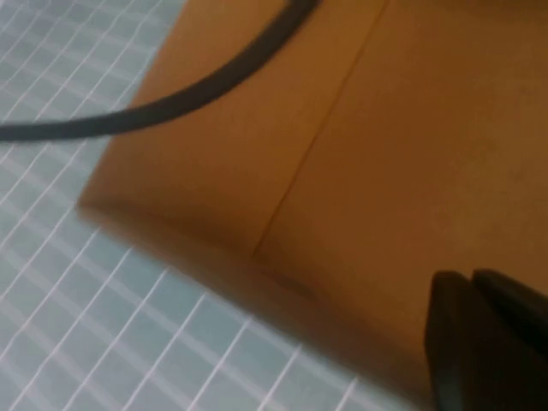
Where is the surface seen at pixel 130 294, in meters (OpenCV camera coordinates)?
(-0.122, 0.071, 0.467)

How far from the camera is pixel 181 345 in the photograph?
428 millimetres

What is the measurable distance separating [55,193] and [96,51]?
20.7 centimetres

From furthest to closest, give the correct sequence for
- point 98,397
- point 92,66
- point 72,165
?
point 92,66 → point 72,165 → point 98,397

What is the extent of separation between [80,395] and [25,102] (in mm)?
393

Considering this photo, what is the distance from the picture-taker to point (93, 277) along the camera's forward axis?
48.9 centimetres

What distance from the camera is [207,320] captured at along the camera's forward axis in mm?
430

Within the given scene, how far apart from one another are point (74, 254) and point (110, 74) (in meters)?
0.238

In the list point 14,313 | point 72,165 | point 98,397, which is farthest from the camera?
point 72,165

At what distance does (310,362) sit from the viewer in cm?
38.8

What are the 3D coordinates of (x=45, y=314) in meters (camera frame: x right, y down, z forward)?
(-0.206, 0.092, 0.488)

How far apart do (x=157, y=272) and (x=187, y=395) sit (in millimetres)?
115

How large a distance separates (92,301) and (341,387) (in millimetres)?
242

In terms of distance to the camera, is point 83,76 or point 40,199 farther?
point 83,76

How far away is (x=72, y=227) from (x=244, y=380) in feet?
0.822

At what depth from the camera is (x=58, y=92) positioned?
64.0cm

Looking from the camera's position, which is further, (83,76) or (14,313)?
(83,76)

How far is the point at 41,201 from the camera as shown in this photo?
56.1 centimetres

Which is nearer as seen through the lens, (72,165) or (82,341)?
(82,341)

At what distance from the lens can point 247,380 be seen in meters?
0.397

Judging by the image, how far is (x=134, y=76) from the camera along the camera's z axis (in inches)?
23.98

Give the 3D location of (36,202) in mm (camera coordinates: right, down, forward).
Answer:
(-248, -15, 562)

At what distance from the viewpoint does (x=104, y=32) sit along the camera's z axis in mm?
671
